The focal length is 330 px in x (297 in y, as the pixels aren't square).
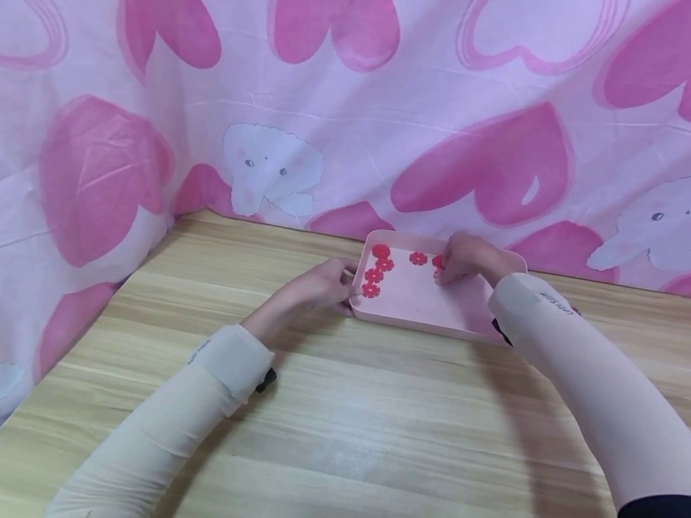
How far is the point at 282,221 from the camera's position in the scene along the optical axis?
2.022 ft

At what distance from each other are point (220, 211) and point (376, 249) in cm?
30.1

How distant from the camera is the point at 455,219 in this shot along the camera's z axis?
1.774 feet

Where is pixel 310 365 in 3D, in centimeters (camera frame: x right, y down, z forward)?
(-4.6, 16.0, 45.8)

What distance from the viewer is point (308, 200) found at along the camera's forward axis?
1.883ft

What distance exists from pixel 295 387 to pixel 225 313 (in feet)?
0.559

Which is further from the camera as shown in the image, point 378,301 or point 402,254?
point 402,254

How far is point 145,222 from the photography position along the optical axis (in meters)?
0.521

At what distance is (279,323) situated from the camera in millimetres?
379

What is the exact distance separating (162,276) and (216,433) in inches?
11.27

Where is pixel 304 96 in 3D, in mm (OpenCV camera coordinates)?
(-53, -235, 440)

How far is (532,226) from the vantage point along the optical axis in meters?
0.517

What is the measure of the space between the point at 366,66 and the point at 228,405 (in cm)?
43.8

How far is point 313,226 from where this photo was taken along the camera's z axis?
0.612 meters

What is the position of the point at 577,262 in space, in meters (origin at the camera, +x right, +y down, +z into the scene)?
(0.392, 0.007, 0.543)

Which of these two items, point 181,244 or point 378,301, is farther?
point 181,244

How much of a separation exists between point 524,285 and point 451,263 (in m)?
0.142

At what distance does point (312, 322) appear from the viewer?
50.2 centimetres

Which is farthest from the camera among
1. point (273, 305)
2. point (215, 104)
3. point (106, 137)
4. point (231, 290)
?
point (231, 290)

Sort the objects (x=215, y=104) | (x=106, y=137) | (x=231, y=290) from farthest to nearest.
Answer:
(x=231, y=290) > (x=215, y=104) > (x=106, y=137)

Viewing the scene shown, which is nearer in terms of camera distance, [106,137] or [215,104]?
[106,137]

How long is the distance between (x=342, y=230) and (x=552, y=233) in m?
0.348

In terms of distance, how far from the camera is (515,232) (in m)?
0.536
